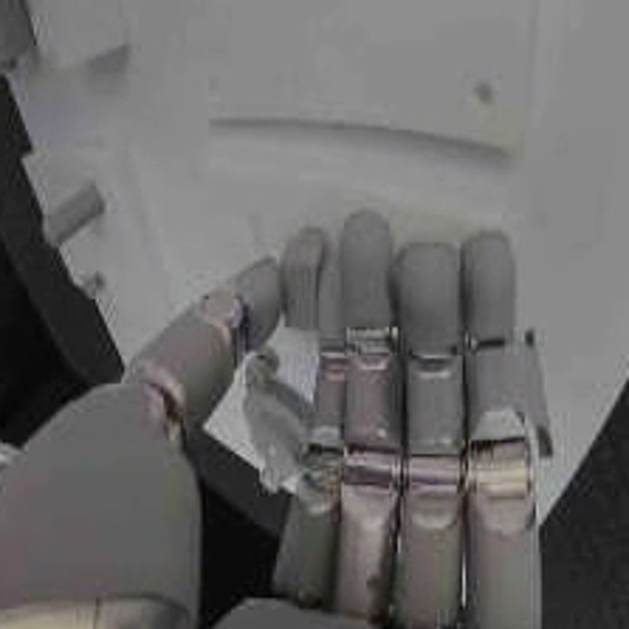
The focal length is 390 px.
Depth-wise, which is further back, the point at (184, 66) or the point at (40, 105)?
The point at (40, 105).
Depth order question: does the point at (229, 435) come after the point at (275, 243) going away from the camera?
Yep.
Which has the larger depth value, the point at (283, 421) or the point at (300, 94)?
The point at (283, 421).
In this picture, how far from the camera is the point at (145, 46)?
About 13.9 cm.
